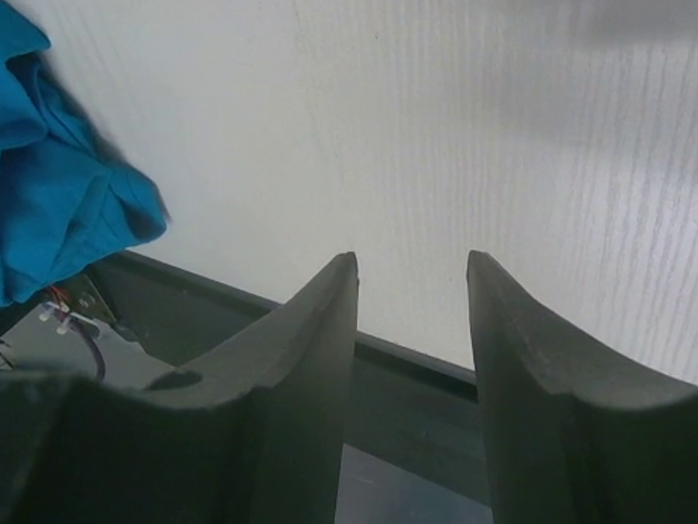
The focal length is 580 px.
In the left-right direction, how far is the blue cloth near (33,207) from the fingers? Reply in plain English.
It comes to 20.1 centimeters left.
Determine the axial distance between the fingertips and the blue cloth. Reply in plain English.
Looks like 10.4 centimeters.
